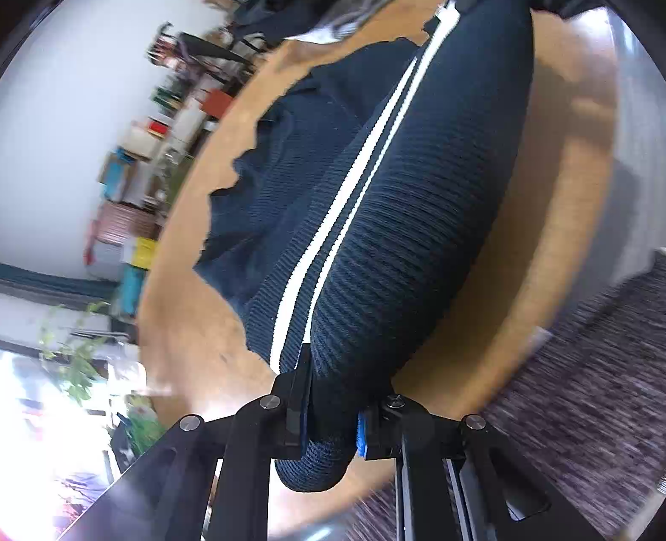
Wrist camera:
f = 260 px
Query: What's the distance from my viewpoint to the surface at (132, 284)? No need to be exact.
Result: approximately 1938 millimeters
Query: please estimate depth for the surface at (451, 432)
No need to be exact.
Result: approximately 59 millimeters
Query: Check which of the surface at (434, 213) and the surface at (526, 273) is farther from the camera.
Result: the surface at (526, 273)
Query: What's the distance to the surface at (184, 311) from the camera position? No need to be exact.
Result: approximately 370 millimeters
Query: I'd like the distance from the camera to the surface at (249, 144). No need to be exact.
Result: approximately 352 millimeters
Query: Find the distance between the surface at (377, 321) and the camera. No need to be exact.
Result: approximately 79 millimeters
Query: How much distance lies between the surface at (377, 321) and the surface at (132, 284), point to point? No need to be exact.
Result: approximately 2677 millimeters
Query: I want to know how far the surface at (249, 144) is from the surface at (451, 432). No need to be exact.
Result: approximately 413 millimeters
